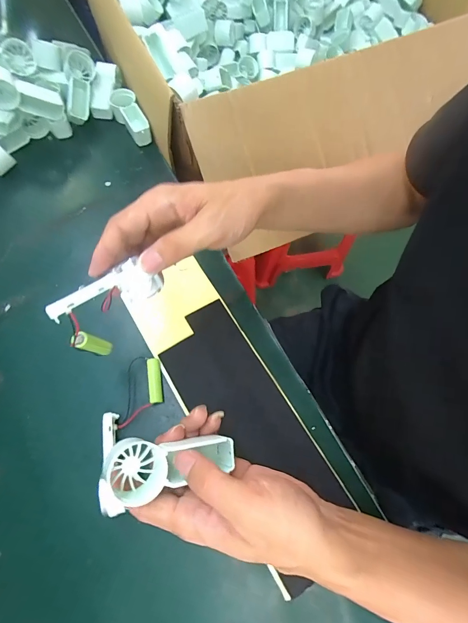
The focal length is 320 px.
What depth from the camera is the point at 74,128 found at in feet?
1.693

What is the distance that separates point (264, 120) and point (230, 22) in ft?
1.364

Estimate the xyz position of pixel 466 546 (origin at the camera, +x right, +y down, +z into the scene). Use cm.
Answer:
(20.3, 20.6, 28.0)

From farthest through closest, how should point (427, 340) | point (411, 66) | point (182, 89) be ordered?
point (182, 89) > point (411, 66) > point (427, 340)

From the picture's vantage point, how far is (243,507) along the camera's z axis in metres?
0.197

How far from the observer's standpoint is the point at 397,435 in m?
0.371

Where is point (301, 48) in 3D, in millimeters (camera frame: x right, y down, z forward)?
(145, -565, 685)

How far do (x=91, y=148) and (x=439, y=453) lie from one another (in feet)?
2.055

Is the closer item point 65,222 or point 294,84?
point 294,84

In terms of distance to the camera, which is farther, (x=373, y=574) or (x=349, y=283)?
(x=349, y=283)

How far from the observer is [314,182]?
1.023 feet

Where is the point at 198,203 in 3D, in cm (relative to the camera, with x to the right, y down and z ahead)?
(-2.8, -8.5, 25.2)

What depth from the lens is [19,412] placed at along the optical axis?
35.5 centimetres

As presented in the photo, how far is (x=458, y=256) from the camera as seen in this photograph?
0.888ft

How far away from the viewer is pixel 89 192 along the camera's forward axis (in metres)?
0.468

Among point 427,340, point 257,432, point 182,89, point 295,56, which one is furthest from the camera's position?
point 295,56

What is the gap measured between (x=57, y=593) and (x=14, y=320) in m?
0.289

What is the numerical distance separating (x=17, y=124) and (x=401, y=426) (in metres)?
0.661

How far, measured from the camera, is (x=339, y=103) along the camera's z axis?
43.0 cm

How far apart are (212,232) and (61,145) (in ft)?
1.379

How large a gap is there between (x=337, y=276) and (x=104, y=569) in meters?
1.237

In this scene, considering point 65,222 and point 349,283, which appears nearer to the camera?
point 65,222

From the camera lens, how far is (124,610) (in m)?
0.301
